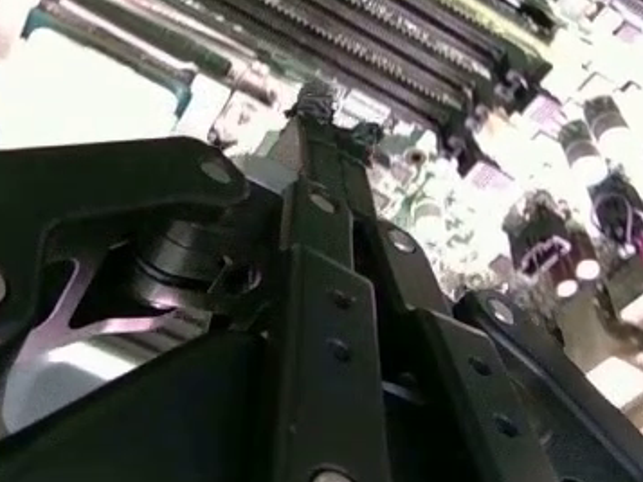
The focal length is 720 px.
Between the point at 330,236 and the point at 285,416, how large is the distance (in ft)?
0.154

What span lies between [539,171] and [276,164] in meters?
0.084

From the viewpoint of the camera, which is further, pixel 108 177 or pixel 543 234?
pixel 543 234

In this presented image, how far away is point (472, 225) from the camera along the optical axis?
199 millimetres

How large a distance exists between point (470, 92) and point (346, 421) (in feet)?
0.364

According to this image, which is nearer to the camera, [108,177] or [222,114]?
[108,177]

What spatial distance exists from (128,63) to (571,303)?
0.140m

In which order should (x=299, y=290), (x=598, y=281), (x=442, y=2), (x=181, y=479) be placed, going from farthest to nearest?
(x=598, y=281) → (x=442, y=2) → (x=299, y=290) → (x=181, y=479)

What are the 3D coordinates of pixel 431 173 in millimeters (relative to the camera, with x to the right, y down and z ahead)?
(28, -18, 189)

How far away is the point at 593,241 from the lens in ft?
0.650

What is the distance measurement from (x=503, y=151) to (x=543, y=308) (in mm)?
71

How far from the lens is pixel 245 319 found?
98 mm

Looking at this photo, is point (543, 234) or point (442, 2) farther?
point (543, 234)

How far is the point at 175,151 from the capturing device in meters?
0.109

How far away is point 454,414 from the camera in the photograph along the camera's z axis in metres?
0.085

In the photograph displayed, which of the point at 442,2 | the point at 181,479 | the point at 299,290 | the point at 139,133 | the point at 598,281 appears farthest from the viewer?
the point at 598,281

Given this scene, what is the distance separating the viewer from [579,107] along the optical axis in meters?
0.175

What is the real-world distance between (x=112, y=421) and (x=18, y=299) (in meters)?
0.016

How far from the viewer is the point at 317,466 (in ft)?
0.215

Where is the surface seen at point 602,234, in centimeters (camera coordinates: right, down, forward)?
(7.4, -0.2, 19.5)

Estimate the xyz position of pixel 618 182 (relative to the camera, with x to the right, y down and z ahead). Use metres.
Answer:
(0.075, -0.015, 0.186)

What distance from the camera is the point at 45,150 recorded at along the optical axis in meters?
0.093

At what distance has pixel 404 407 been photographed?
0.092m
